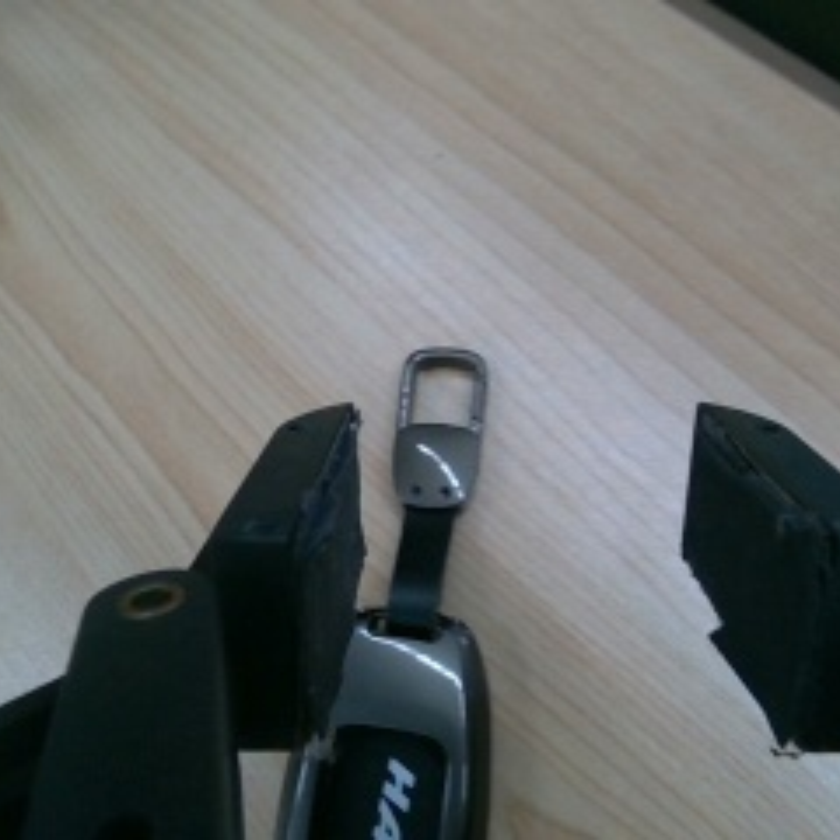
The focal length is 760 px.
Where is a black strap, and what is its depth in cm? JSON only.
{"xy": [418, 579], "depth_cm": 16.4}
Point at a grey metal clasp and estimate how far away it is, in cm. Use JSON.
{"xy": [439, 446], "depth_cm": 18.0}
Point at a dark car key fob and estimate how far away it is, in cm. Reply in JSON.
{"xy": [386, 778], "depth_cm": 14.7}
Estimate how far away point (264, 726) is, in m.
0.076
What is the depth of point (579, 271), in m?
0.204
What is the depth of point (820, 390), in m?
0.187
